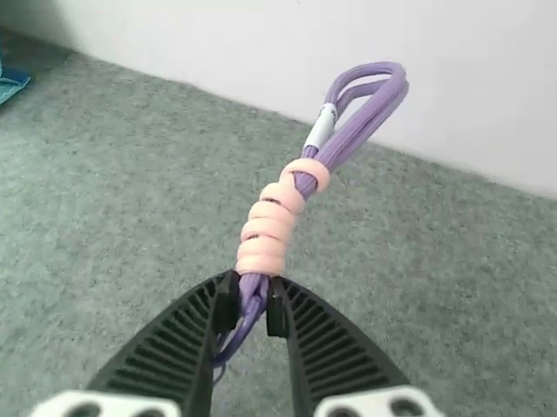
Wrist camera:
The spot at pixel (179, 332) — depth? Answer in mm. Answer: 96 mm.
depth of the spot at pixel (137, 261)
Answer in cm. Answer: 32.9 cm.
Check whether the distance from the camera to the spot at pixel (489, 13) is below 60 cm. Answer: Yes.
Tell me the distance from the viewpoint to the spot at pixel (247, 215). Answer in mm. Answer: 352 mm.
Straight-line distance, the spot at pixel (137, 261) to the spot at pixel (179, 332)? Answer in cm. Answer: 25.3 cm.
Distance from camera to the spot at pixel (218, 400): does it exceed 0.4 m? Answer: No.
